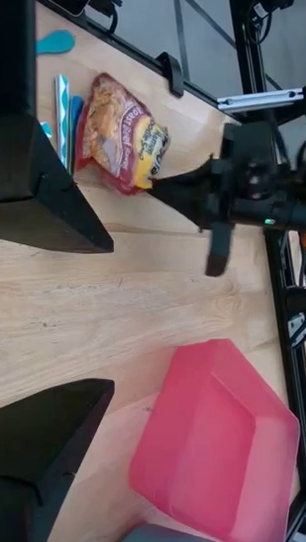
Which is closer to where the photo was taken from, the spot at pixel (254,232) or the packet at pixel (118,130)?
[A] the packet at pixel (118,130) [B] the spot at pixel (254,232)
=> [A]
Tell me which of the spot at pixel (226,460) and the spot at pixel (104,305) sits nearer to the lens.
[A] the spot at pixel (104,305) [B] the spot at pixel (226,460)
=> [A]
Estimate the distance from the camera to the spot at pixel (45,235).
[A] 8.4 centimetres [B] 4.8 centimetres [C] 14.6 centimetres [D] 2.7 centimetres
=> [A]
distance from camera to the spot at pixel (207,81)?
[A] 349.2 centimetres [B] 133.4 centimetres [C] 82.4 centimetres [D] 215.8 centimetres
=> [D]
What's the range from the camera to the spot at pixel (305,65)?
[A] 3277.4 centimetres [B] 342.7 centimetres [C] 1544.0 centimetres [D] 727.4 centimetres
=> [B]
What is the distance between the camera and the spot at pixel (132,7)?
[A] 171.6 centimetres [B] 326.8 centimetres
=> [A]
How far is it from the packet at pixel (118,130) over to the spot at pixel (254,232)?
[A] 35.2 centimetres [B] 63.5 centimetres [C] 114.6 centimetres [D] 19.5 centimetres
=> [A]
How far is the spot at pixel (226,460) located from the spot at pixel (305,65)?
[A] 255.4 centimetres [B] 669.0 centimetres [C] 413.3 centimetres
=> [C]
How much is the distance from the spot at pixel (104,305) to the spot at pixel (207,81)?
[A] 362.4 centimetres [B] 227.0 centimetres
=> [B]
